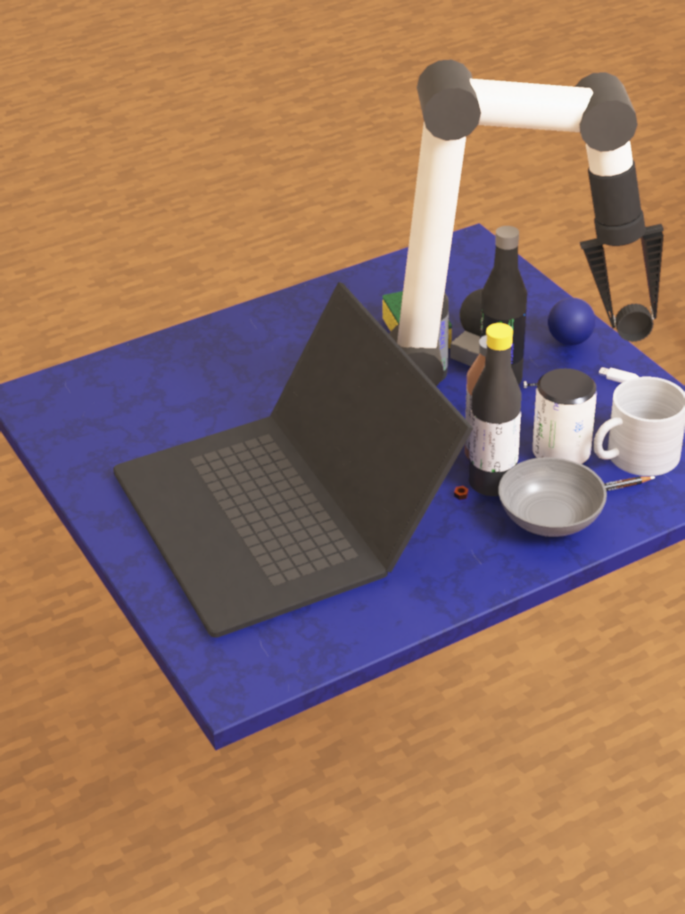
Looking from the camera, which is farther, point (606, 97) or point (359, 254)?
point (359, 254)

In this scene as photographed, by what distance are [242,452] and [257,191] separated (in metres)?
2.436

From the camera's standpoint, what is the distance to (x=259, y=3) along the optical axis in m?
5.348

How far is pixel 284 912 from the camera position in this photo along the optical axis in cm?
260.7

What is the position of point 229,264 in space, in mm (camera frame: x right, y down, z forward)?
(-289, -492, 4110)

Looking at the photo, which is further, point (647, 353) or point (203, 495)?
point (647, 353)

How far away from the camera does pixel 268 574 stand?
1.893 metres

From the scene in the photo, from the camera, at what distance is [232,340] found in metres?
2.285

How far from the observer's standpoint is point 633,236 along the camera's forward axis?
194.1 cm

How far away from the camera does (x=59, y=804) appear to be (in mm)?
2787

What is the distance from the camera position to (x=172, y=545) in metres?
1.936

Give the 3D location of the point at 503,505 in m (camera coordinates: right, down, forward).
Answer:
(0.195, 0.059, 1.941)

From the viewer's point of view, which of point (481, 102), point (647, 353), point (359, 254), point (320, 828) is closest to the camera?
point (481, 102)

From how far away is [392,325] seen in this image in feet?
7.470

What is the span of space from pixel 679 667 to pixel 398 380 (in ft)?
4.287

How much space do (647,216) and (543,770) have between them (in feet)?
6.263

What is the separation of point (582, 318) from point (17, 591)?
1.465m
